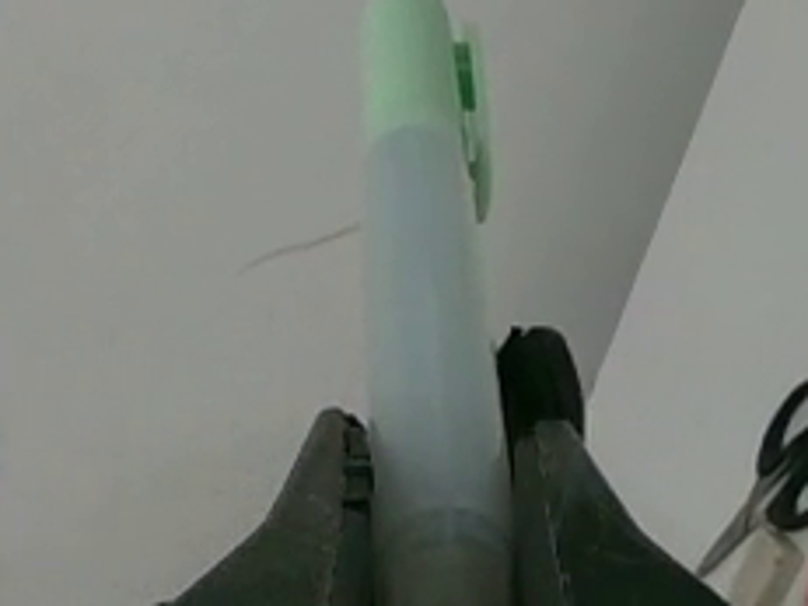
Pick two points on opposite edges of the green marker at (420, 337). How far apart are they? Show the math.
True span ≈ 1.4 cm
Opposite edges: (364, 341), (490, 334)
Span in the image = sqrt((490 - 364)^2 + (341 - 334)^2) = 126 px
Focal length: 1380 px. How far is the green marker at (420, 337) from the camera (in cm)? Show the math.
Distance from the camera = focal length * true span / span in the image = 1380 * 1.4 / 126 = 15.3 cm
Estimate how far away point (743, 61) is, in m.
0.72
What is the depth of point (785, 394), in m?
0.56
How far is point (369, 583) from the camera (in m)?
0.10
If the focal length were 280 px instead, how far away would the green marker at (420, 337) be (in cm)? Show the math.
Distance from the camera = focal length * true span / span in the image = 280 * 1.4 / 126 = 3.1 cm
